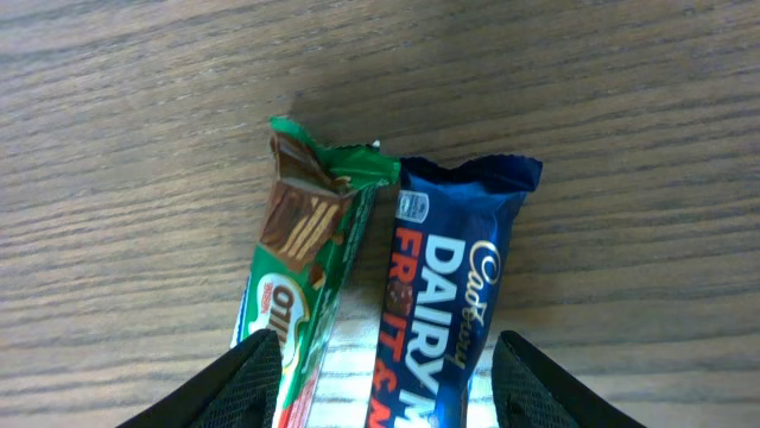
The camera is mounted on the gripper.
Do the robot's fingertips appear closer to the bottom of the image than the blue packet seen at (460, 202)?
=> Yes.
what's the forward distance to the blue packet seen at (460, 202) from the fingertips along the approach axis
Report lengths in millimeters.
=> 18mm.
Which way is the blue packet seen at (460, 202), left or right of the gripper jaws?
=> Right.
